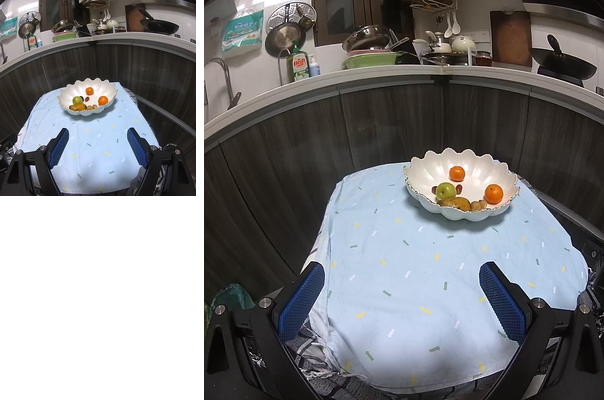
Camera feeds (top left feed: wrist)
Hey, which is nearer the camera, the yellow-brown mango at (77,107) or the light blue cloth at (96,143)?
the light blue cloth

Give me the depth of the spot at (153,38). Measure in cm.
about 30.5 centimetres

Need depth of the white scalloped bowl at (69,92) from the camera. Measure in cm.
about 49.7 centimetres

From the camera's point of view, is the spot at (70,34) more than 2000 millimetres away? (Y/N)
N

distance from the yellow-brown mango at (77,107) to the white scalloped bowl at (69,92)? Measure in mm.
about 163 millimetres

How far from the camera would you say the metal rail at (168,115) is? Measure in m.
about 0.403 metres

